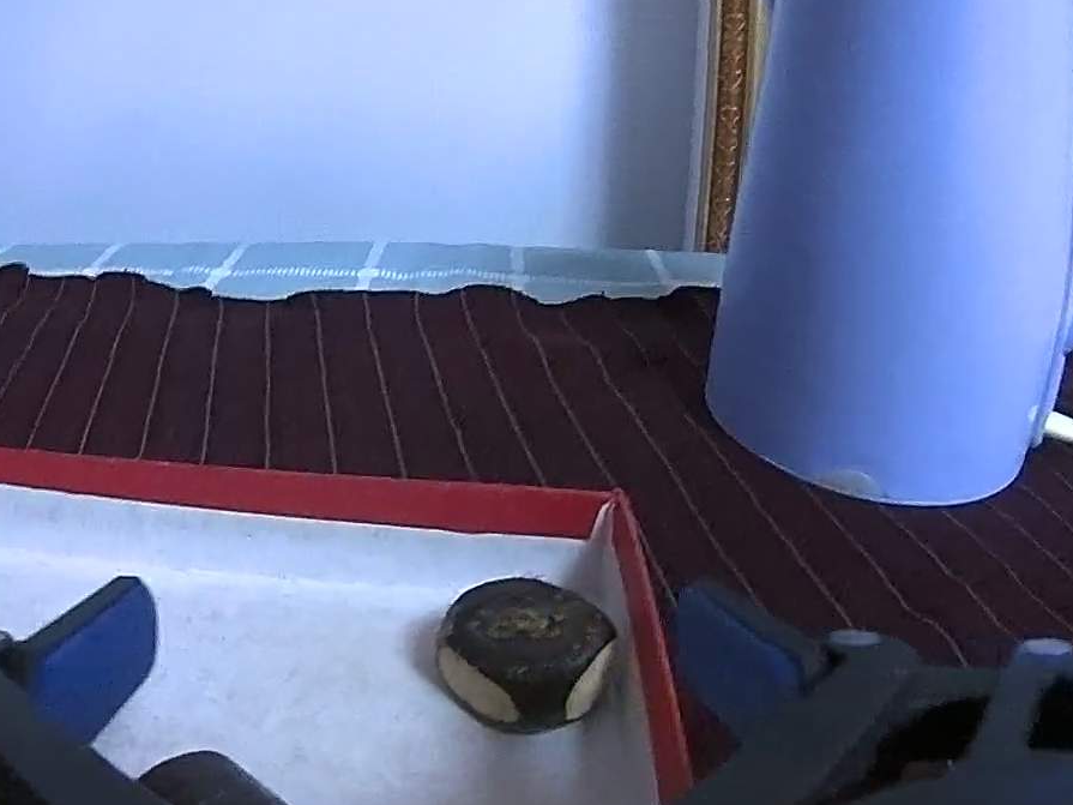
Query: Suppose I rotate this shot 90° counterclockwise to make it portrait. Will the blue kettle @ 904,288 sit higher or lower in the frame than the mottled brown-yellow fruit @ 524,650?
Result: higher
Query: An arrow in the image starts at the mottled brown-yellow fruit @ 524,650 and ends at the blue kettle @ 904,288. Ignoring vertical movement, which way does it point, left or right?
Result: right
